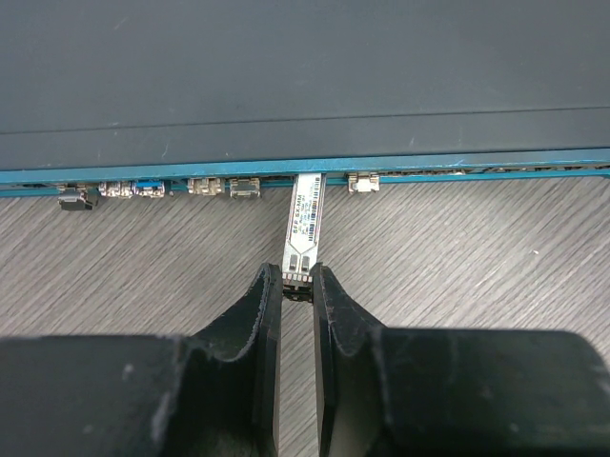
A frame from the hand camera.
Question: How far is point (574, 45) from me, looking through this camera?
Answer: roughly 14.8 cm

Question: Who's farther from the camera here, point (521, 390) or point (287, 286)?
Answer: point (287, 286)

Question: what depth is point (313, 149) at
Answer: roughly 14.8 cm

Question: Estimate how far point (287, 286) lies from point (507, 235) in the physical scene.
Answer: roughly 11.5 cm

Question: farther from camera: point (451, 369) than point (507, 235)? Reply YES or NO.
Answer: NO

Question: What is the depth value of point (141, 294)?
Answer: roughly 18.7 cm

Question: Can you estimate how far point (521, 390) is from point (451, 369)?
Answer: roughly 0.6 cm

